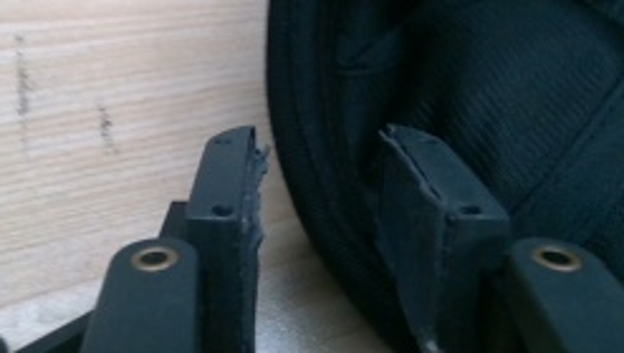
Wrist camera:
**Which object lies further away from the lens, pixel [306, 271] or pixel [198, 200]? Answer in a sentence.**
Pixel [306, 271] is the farther one.

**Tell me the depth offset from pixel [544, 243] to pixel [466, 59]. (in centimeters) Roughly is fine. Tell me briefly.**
Close to 4 cm.

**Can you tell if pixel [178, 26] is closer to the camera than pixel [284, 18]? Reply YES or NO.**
NO

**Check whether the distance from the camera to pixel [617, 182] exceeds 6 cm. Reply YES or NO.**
YES

